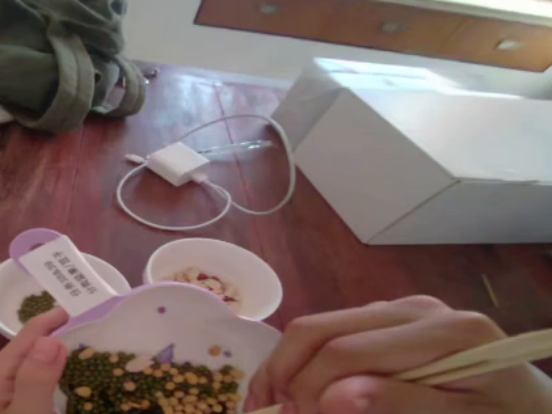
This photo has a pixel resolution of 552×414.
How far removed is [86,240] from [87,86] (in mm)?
268

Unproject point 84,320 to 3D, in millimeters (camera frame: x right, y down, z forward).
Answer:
(-88, 73, 189)

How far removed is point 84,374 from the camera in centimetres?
20.9

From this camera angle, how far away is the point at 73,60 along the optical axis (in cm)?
52.4

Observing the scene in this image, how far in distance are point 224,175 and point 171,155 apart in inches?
3.58

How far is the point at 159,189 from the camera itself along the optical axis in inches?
21.29

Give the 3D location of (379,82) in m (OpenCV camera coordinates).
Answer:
(0.114, -0.208, 0.715)

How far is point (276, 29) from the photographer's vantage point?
6.267 ft

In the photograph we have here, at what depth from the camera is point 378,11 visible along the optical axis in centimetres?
198.5

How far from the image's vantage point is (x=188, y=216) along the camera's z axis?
51.2 cm

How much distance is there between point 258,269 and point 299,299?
9.7 centimetres

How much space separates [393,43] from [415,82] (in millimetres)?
1534

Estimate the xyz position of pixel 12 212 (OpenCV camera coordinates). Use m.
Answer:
(-0.264, -0.005, 0.396)

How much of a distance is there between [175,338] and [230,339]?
1.41 inches

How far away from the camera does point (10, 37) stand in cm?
53.0

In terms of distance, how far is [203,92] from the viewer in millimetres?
830

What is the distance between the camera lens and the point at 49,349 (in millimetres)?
167
